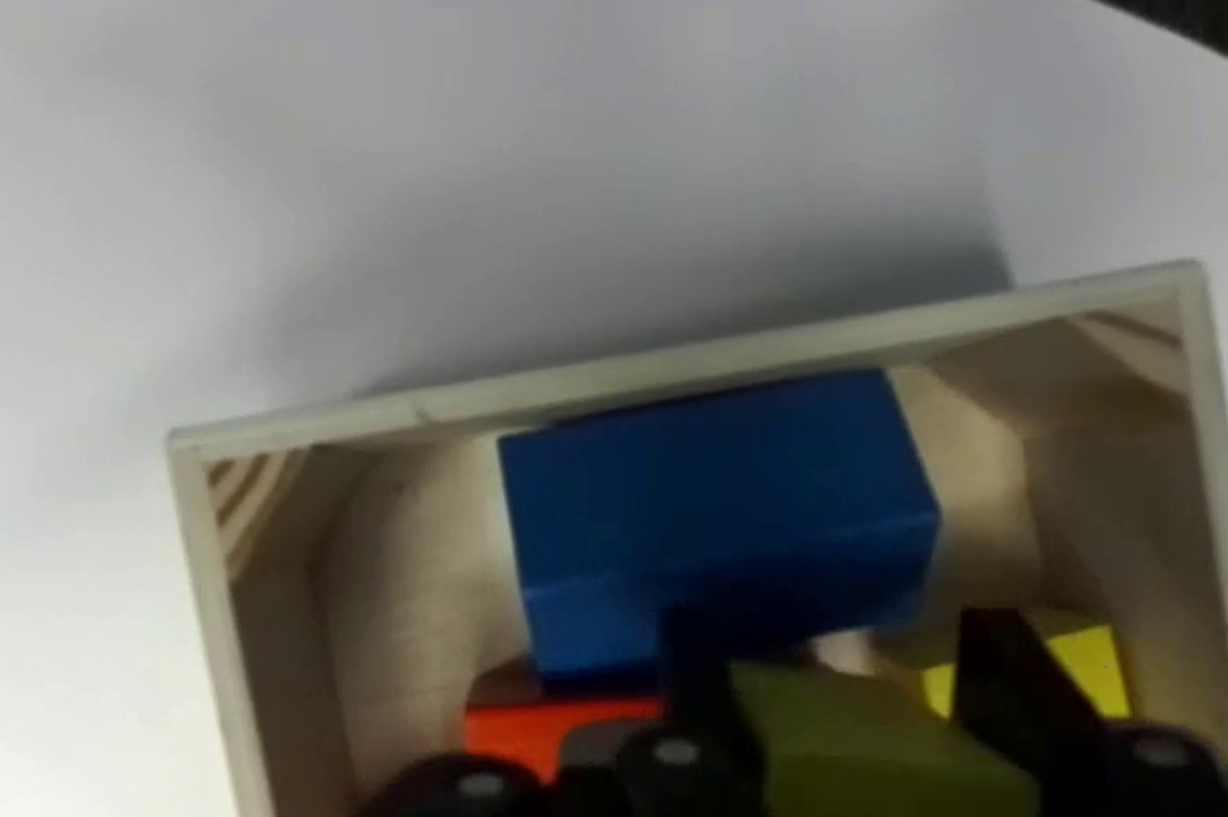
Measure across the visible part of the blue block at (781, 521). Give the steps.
Real size ≈ 6.0 cm
Opposite edges: (514, 571), (932, 493)
Size in pixels = √((932 − 514)² + (571 − 493)²) = 425 px
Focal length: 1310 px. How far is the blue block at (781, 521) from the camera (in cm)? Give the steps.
Distance from the camera = focal length × real size ÷ size in pixels = 1310 × 6.0 ÷ 425 = 18.5 cm
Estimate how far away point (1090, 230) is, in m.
0.228
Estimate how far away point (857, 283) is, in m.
0.227
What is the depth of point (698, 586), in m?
0.188
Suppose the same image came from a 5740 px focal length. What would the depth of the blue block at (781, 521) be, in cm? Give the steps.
Distance from the camera = focal length × real size ÷ size in pixels = 5740 × 6.0 ÷ 425 = 81.0 cm
